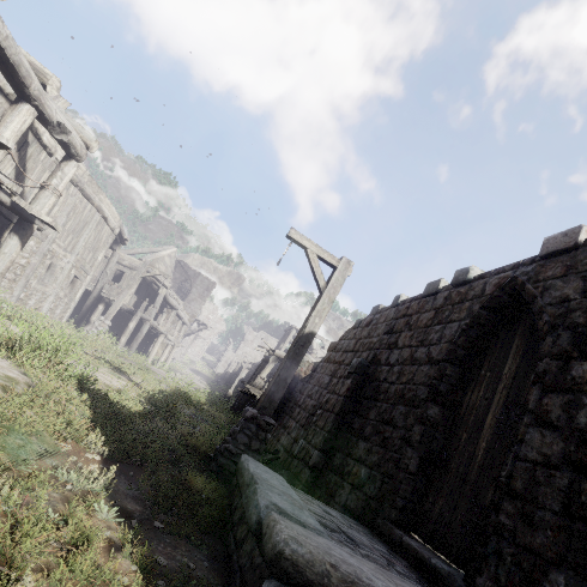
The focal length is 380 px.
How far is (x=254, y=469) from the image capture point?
482 centimetres

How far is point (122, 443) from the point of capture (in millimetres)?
5335

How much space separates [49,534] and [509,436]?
16.3ft

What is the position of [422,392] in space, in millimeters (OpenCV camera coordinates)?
(2247, 1736, 6622)

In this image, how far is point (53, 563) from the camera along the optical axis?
95.1 inches

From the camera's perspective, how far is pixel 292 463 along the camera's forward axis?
9311 mm

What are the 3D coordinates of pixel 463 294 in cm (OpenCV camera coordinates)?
(314, 3, 708)

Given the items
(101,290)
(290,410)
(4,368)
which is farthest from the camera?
(101,290)

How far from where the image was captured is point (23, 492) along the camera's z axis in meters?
2.97

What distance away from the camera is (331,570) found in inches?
105

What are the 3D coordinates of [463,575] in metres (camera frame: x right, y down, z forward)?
(1.95, 3.26, 4.30)

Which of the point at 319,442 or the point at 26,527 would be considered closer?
the point at 26,527

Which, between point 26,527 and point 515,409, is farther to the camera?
point 515,409

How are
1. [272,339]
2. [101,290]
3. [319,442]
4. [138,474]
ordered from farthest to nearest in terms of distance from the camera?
[272,339] > [101,290] > [319,442] > [138,474]

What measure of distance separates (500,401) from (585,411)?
1.53 m

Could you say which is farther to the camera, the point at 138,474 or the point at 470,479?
the point at 470,479

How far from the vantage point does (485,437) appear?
5205mm

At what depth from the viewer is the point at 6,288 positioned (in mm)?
13711

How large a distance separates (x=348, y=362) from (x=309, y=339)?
3.45m

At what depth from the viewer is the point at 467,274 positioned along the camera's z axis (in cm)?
713

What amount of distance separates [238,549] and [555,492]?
309 cm

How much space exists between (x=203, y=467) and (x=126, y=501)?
262cm

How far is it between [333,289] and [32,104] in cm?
756
